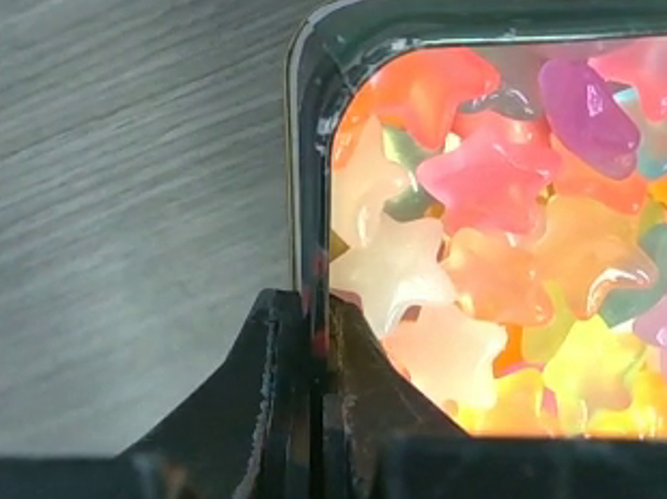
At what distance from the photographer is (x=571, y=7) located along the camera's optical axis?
5.22 inches

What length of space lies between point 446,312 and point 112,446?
0.126 metres

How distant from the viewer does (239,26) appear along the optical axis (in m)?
0.199

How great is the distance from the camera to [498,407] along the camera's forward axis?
0.155m

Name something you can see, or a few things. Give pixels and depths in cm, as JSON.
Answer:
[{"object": "gummies", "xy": [653, 224], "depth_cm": 15.2}]

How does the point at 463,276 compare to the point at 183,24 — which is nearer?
the point at 463,276

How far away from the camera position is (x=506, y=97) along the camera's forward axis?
14.0cm

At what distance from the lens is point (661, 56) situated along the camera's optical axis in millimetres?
142

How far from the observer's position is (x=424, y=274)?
145 millimetres

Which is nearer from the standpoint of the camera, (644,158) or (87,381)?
(644,158)

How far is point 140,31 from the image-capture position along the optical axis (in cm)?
19.6

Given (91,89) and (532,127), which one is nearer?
(532,127)

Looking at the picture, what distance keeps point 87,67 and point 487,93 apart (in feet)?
0.341

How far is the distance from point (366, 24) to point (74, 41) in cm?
9.4

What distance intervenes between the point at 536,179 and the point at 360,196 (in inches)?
1.22

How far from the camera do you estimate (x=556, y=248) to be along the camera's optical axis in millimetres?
150

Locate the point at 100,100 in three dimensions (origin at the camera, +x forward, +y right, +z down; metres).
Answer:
(0.201, -0.056, -0.036)

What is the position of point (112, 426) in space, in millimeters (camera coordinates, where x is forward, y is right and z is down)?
(233, -60, 48)
